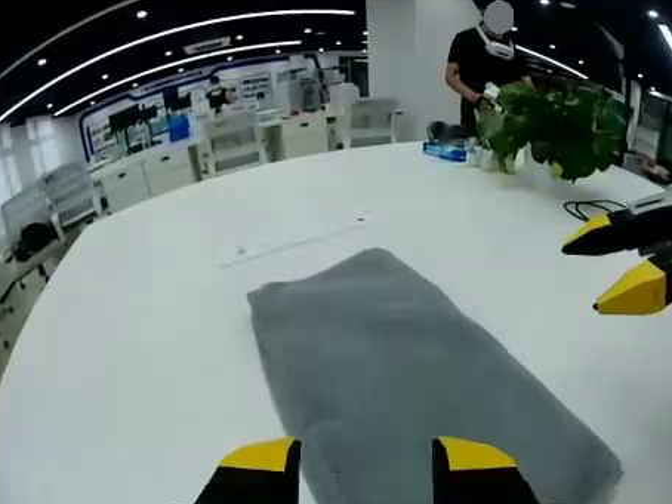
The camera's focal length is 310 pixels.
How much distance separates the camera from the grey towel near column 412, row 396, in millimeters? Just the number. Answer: 224
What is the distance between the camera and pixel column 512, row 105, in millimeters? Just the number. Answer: 659
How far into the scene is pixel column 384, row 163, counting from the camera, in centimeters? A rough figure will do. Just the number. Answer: 89
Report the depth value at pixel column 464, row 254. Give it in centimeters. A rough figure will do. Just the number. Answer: 41
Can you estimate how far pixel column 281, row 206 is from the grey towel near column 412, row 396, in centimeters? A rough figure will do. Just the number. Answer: 48
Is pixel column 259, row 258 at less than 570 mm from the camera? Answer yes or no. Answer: Yes.
